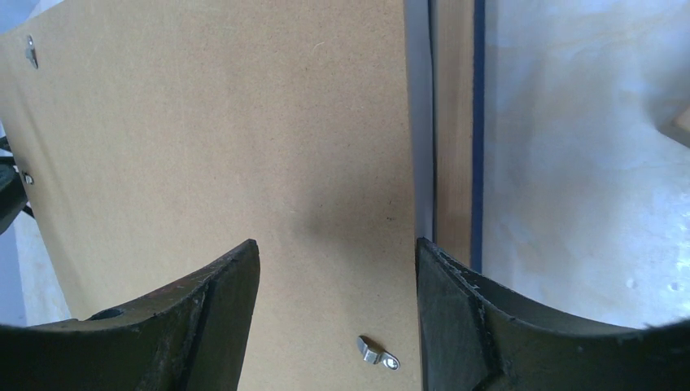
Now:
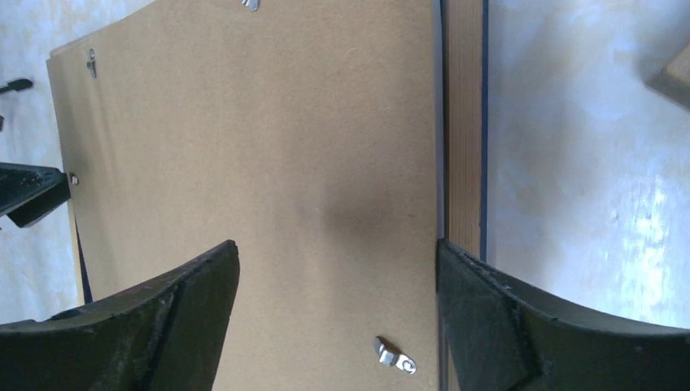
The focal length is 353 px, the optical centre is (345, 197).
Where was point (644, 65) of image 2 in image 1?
[655, 108]
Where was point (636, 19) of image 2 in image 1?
[645, 55]
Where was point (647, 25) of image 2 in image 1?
[658, 62]
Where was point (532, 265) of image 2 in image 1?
hidden
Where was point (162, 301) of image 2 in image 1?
on the gripper
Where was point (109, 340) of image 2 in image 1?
on the gripper
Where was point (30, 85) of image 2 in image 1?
hidden
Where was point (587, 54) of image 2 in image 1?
[589, 96]
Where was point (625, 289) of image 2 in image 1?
hidden
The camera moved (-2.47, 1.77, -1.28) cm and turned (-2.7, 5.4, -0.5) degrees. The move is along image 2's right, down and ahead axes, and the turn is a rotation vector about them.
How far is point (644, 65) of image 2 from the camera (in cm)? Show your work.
Match in image 1: (655, 108)
Lens distortion: small
With the camera's turn undone = (655, 108) rotated by (2.7, -5.4, 0.5) degrees = (604, 100)
Disparity in x = 604 − 644 = -40 px
Pixels from centre = 604 − 345 = 259 px
Depth = (focal length × move right − pixels from centre × move ahead) / disparity = (353 × (-2.47) − 259 × (-1.28)) / (-40) = (-871.91 − (-331.52)) / (-40) = -540.39 / (-40) = 13.5 cm
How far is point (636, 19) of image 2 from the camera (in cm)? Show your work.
Match in image 1: (645, 55)
Lens distortion: small
With the camera's turn undone = (645, 55) rotated by (2.7, -5.4, 0.5) degrees = (598, 49)
Disparity in x = 598 − 636 = -38 px
Pixels from centre = 598 − 345 = 253 px
Depth = (focal length × move right − pixels from centre × move ahead) / disparity = (353 × (-2.47) − 253 × (-1.28)) / (-38) = (-871.91 − (-323.84)) / (-38) = -548.07 / (-38) = 14.4 cm
